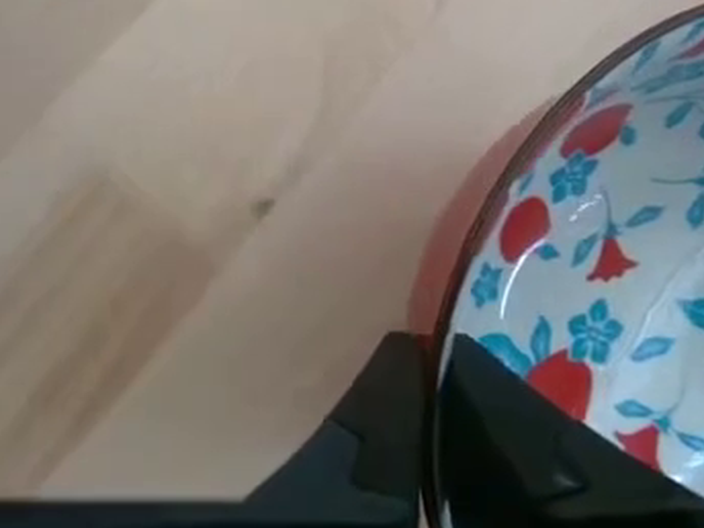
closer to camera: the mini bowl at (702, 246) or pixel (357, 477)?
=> pixel (357, 477)
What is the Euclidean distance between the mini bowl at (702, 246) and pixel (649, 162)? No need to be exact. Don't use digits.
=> three centimetres
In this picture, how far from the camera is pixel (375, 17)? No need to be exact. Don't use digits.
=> fifteen centimetres
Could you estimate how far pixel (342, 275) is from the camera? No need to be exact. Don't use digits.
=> fifteen centimetres
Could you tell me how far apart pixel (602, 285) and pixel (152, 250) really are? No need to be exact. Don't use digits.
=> ten centimetres
